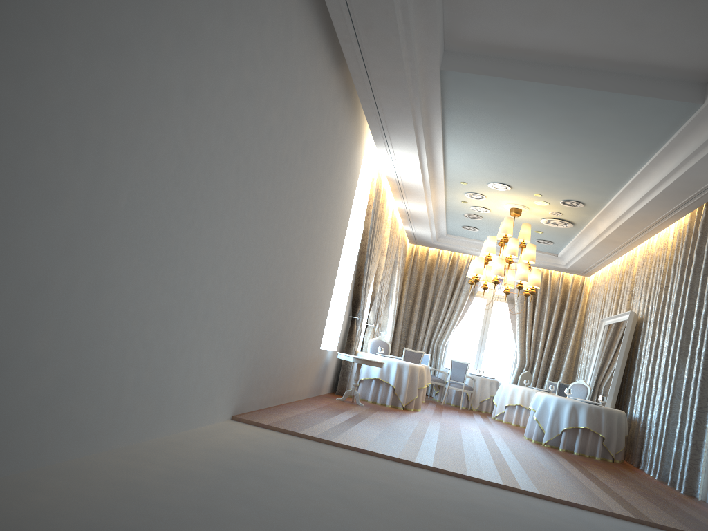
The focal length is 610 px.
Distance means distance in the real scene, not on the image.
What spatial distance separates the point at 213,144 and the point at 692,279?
764 centimetres

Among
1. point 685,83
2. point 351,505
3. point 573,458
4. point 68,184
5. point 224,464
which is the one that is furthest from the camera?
point 573,458

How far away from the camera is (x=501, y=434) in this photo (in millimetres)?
10447

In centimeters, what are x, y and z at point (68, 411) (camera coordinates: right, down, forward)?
(-161, 82, 345)

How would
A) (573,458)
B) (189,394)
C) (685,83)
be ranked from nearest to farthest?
(189,394) < (685,83) < (573,458)

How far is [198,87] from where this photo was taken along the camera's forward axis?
13.7 feet

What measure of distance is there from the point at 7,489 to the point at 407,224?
12608mm

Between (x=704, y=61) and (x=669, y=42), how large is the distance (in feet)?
1.66

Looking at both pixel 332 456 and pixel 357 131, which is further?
pixel 357 131

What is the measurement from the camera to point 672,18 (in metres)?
5.74

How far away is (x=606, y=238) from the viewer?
39.9ft

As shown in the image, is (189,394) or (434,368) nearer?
(189,394)

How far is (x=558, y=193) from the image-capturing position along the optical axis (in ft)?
35.6

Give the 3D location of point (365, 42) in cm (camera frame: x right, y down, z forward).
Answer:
(12, -234, 644)

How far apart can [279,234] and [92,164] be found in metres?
3.34

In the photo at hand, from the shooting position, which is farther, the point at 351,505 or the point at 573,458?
the point at 573,458

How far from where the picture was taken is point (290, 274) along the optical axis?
7215mm

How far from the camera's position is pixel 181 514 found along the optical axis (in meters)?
3.05

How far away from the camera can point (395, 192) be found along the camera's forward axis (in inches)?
481

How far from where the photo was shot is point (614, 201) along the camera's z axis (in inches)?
412

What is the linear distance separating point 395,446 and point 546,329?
36.2 ft

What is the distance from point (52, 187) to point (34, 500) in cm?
146

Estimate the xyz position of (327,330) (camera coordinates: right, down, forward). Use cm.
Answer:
(-48, 116, 1101)
